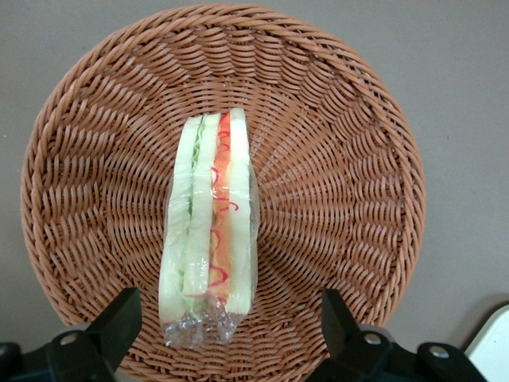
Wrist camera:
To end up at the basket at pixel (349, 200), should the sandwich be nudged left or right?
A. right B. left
A. right

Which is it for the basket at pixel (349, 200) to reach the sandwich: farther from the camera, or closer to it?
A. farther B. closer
B. closer

